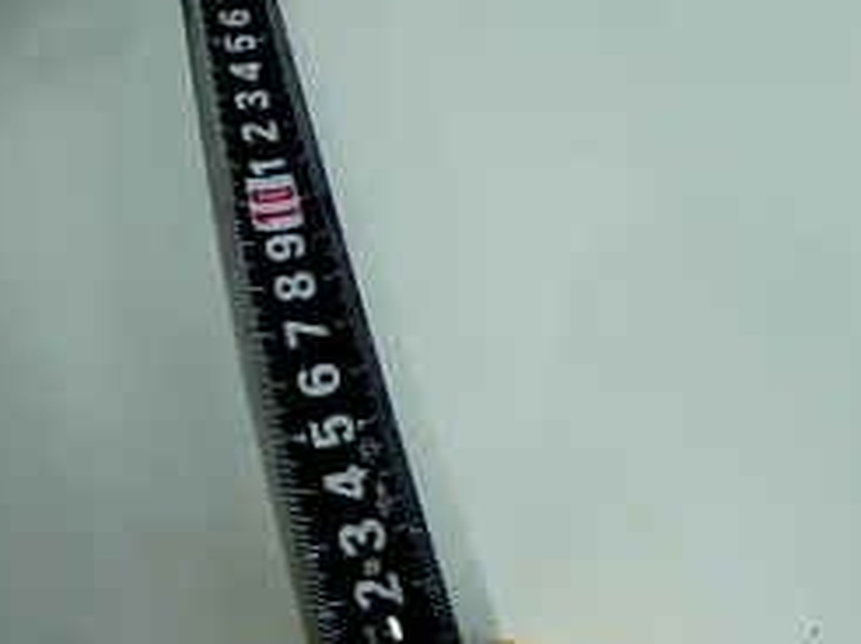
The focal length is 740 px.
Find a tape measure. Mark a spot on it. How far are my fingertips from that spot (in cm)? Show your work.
Where the fingertips would meet: at (435, 641), depth ≈ 12.5 cm
Tape measure: at (369, 575), depth ≈ 11.9 cm
Ahead = object depth − fingertip depth = 11.9 − 12.5 = -0.6 cm
Right of the fingertips ≈ -1.1 cm
Down from the fingertips ≈ -1.6 cm
Distance = √(ahead² + right² + down²) = √((-0.6)² + (-1.1)² + (-1.6)²) = 2.0 cm
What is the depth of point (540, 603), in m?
0.13
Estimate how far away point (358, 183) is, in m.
0.17
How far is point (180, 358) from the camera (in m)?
0.15
